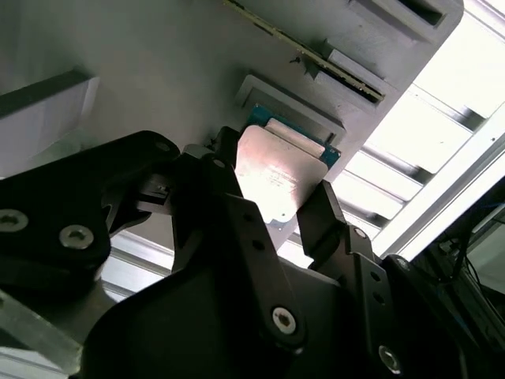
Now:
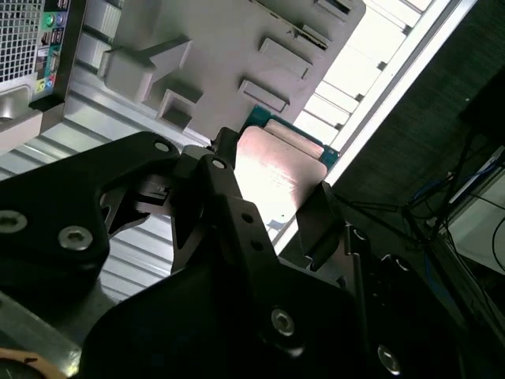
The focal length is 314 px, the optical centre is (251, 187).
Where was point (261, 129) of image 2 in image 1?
moved
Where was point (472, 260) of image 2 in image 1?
[491, 288]
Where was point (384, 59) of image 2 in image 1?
[482, 111]
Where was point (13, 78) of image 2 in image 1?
out of view
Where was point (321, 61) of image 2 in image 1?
[359, 118]
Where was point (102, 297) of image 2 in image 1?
on the gripper
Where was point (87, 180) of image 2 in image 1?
on the gripper
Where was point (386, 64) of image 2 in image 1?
[483, 120]
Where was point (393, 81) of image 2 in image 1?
[492, 150]
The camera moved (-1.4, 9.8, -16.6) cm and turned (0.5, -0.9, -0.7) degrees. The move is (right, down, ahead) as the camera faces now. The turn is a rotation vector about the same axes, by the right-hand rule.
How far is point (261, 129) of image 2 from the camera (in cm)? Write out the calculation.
Match in image 1: it moved, so can't triangulate
Depth: about 13.7 cm
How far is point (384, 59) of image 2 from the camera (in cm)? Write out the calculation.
Match in image 1: (482, 111)
Lens distortion: small
Without the rotation = (482, 111) rotated by (-0.5, 0.9, 0.7) degrees = (490, 116)
Disparity in x = 490 - 384 = 106 px
Pixels from centre = 490 - 251 = 239 px
Depth = (focal length * move right - pixels from centre * move ahead) / disparity = (314 * (-1.4) - 239 * (-16.6)) / 106 = (-439.6 - (-3967.4)) / 106 = 3527.8 / 106 = 33.3 cm
